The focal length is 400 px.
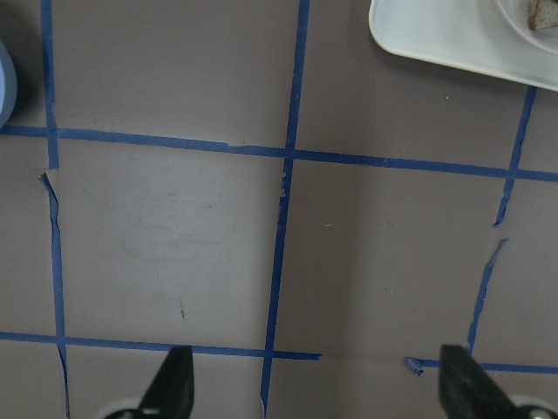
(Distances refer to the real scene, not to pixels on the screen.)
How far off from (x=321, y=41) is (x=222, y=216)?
0.664 feet

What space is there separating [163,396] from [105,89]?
0.360 meters

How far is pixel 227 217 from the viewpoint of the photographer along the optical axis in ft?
1.429

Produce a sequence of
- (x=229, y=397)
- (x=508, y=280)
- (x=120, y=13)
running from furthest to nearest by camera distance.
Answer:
1. (x=229, y=397)
2. (x=508, y=280)
3. (x=120, y=13)

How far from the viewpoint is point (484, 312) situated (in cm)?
47.3

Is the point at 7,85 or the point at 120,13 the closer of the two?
the point at 7,85

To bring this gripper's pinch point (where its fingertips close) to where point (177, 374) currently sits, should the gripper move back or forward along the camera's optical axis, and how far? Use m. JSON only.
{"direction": "back", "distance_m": 0.034}

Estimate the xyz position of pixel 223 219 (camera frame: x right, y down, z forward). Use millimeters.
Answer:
(-62, 9, 436)

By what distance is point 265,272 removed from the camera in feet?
1.489

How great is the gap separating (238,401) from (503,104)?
0.451m

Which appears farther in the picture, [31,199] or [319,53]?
[31,199]

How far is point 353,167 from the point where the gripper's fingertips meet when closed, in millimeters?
292

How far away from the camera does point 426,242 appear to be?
0.447 meters

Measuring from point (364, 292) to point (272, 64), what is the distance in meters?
0.268

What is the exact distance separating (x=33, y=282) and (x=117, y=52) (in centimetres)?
26.5

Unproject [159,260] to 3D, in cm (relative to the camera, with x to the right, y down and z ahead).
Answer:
(-13.3, 5.4, 44.5)

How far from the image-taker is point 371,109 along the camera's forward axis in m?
0.411

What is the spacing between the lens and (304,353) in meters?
0.482

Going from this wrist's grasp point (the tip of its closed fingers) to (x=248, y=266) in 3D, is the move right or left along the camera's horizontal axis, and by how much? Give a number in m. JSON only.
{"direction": "left", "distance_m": 0.050}

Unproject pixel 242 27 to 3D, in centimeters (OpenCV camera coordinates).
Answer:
(-3.7, -17.6, 38.7)

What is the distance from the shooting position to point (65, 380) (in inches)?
18.87

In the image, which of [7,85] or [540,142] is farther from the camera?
[540,142]

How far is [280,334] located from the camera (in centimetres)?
47.5

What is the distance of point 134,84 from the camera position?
39.7cm

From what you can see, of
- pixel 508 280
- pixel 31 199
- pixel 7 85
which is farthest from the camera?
pixel 508 280

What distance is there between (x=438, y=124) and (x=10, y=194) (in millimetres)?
450

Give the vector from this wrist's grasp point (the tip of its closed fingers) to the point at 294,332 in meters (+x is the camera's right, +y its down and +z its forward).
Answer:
(0.003, 0.084, 0.314)
